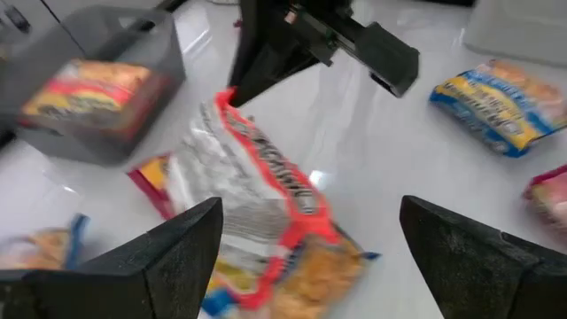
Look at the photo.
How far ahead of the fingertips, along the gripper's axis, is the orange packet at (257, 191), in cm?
Around 5.2 cm.
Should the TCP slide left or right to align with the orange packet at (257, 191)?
Left.
